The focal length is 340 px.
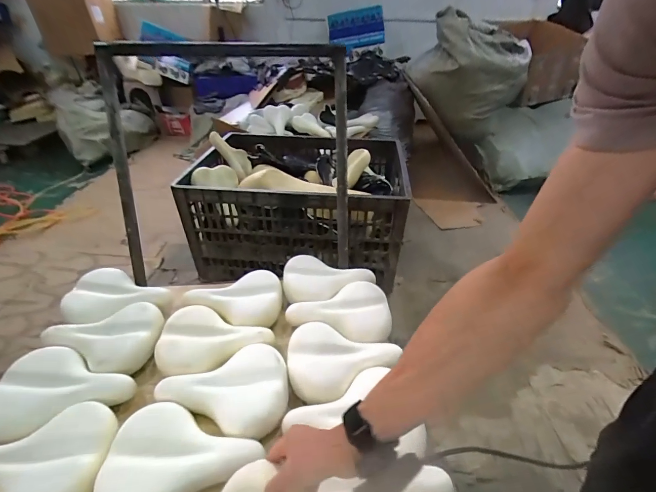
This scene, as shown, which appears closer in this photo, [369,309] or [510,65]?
[369,309]

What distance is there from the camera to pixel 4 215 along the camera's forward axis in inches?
79.32

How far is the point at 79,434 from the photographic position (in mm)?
585

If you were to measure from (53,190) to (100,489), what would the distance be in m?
2.466

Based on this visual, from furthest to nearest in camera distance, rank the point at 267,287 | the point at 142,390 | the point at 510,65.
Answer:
the point at 510,65 > the point at 267,287 > the point at 142,390

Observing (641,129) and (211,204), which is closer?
(641,129)

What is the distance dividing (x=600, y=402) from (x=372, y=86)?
2271mm

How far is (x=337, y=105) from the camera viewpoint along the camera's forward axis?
944 millimetres

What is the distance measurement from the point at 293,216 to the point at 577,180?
1.048 m

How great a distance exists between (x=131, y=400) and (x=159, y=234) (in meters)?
1.493

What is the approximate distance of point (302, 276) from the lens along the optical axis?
0.956 metres

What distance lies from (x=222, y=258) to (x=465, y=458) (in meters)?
1.054

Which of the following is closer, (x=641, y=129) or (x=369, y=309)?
(x=641, y=129)

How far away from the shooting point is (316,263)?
39.43 inches

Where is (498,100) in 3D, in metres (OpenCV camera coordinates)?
(1.071, -0.915, 2.116)

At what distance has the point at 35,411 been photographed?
64.1cm

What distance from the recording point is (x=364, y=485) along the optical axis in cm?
34.0

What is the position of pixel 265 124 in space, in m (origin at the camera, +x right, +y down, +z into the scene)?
(-0.391, -0.761, 2.103)

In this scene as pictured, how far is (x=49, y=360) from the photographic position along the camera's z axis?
716 mm

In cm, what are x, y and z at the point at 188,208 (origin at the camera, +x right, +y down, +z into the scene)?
(-52.8, -14.0, 127.0)

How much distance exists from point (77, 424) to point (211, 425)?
0.749 ft

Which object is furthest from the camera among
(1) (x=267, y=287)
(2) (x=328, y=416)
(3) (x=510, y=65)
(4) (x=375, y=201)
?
(3) (x=510, y=65)

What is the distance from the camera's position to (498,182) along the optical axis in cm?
227.8
